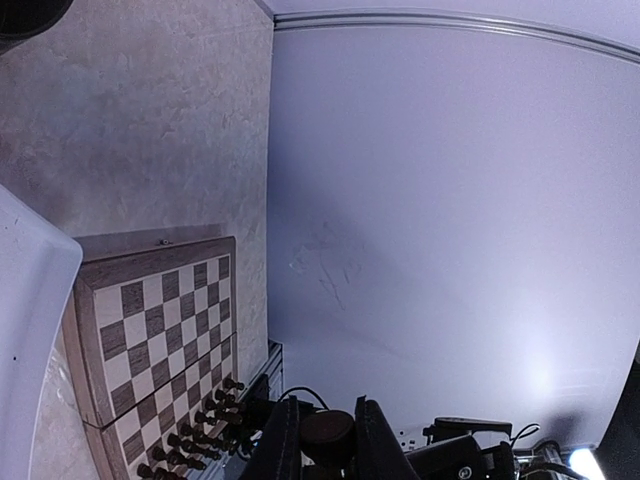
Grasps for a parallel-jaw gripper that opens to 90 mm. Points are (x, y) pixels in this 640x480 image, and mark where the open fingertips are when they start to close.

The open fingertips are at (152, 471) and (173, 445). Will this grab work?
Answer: Yes

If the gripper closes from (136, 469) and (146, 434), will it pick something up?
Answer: No

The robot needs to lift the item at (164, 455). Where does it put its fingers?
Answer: [[158, 468], [166, 441]]

